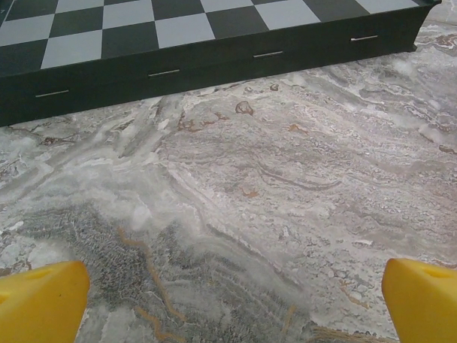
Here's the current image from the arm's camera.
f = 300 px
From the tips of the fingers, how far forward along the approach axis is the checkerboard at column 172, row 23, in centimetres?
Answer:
17.9 cm
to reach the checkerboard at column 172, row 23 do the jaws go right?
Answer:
no
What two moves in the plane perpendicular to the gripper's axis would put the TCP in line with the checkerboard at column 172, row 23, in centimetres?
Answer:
left: 4.6 cm, up: 7.4 cm
